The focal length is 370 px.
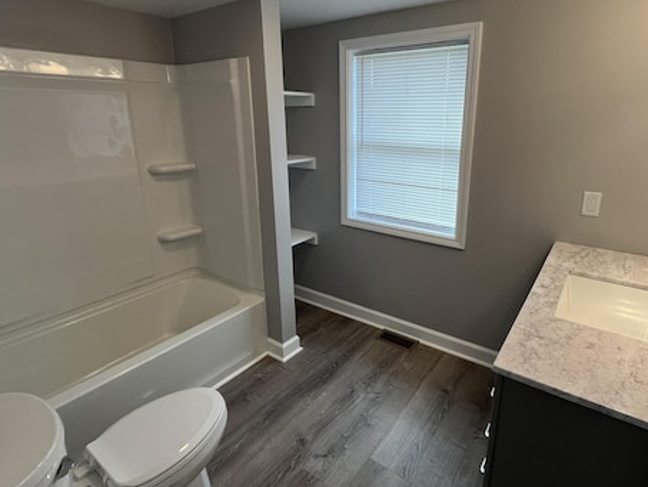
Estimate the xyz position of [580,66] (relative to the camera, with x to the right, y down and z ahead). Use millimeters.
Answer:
(1217, -839, 1628)

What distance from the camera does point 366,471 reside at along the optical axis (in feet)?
5.63

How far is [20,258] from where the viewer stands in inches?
79.1

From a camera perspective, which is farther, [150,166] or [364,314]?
[364,314]

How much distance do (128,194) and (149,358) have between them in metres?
1.02

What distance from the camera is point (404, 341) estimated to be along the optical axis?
263 centimetres

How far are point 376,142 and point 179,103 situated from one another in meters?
1.32

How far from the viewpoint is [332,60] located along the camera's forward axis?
2455 mm

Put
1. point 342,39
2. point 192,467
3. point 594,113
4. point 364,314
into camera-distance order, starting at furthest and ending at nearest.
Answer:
point 364,314 > point 342,39 > point 594,113 > point 192,467

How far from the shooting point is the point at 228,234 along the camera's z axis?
2485mm

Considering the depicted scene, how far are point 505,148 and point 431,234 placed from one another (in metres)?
0.70

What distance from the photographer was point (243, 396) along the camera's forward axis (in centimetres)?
220

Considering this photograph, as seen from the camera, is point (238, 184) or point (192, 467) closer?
point (192, 467)

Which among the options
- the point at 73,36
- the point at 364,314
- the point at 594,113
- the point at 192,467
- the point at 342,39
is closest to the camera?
the point at 192,467

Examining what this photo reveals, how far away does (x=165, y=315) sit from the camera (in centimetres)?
264

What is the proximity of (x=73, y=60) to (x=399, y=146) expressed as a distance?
189cm

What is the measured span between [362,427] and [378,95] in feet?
6.49

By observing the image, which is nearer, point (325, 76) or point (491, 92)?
point (491, 92)

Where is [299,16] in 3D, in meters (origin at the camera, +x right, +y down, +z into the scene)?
(-0.14, -1.43, 2.26)

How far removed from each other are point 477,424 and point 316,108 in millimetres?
2208

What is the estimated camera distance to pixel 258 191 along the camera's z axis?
224 cm

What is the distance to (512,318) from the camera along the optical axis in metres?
2.17

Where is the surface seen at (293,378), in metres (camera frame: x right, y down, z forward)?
(-0.17, 0.80, 2.31)
